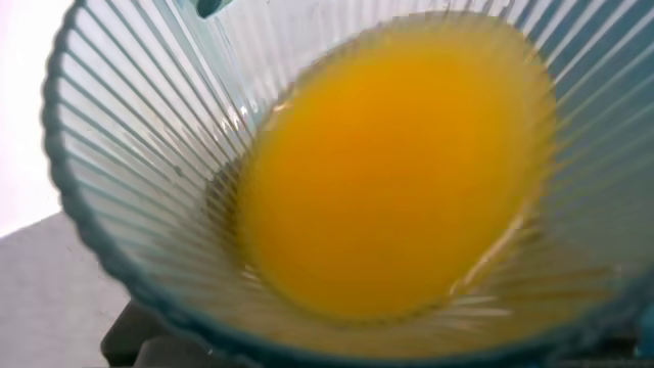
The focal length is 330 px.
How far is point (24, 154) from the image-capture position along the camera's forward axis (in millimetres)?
326

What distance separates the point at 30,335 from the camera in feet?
1.134

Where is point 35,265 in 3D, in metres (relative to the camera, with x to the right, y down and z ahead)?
(-0.332, 0.096, 0.380)

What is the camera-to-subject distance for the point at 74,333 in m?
0.327

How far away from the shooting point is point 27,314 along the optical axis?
358 millimetres

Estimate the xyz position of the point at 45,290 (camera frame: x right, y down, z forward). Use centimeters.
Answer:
(-30.3, 11.9, 36.0)

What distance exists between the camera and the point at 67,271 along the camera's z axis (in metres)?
0.360

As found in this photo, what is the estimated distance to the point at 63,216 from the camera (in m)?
0.394

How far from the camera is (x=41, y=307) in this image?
355mm

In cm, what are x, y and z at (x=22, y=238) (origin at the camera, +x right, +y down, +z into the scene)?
(-36.8, 6.9, 40.3)

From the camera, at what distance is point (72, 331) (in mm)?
329

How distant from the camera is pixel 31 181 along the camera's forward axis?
35.2 centimetres
